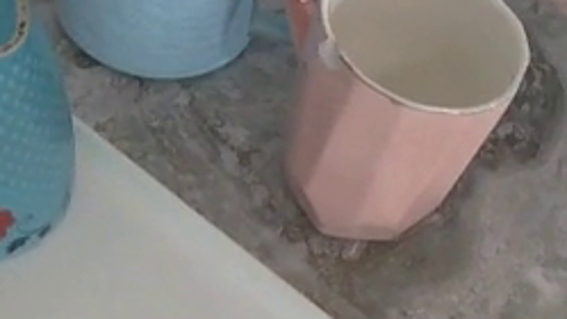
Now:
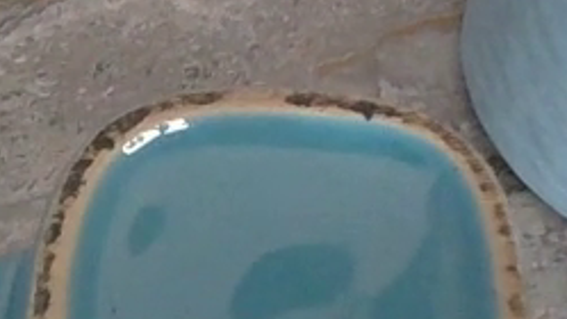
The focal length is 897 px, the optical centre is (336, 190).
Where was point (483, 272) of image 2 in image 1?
out of view
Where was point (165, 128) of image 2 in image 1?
out of view
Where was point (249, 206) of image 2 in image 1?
out of view
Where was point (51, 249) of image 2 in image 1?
out of view
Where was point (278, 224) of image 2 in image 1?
out of view
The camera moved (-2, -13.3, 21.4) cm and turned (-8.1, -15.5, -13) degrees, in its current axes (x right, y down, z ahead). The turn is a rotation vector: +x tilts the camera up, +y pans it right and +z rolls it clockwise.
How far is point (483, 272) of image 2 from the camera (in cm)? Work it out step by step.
Same point in image 1: out of view, so can't triangulate
Estimated depth ≈ 9.3 cm
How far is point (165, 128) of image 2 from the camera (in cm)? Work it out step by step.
Same point in image 1: out of view, so can't triangulate
Estimated depth ≈ 9.5 cm
